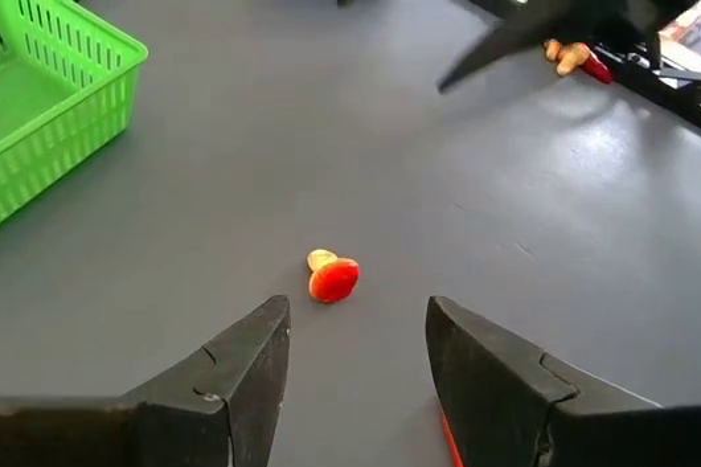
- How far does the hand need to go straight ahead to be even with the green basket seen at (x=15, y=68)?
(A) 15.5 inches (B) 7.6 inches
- B
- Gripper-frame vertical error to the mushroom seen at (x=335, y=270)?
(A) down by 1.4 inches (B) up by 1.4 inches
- A
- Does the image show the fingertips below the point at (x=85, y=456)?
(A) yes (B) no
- B
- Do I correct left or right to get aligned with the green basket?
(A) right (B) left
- B
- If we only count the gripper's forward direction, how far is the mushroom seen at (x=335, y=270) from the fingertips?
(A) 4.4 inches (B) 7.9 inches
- A
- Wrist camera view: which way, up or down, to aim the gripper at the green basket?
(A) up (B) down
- A
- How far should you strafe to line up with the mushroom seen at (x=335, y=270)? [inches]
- left by 0.1 inches
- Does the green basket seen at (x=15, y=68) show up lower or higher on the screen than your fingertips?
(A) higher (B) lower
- A
